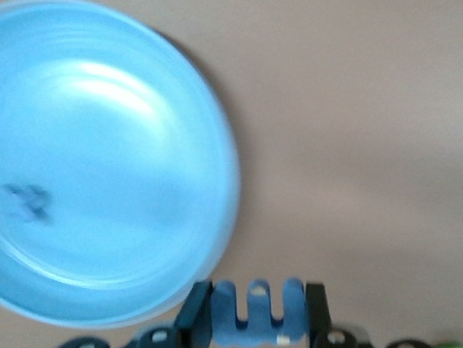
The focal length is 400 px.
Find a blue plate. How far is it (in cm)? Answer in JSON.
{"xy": [95, 181], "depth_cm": 25.9}
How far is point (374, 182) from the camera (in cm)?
26.1
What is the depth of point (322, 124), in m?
0.26
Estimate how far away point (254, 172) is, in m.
0.26
